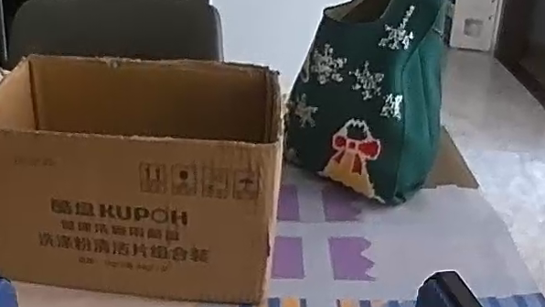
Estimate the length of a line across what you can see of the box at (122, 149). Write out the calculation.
Physical span ~ 20.6 cm
Opposite edges: (113, 292), (128, 60)
Span in pixels = sqrt((128 - 113)**2 + (292 - 60)**2) = 232 px
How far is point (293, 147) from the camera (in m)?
0.615
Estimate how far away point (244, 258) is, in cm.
41.4
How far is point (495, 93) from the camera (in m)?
2.897
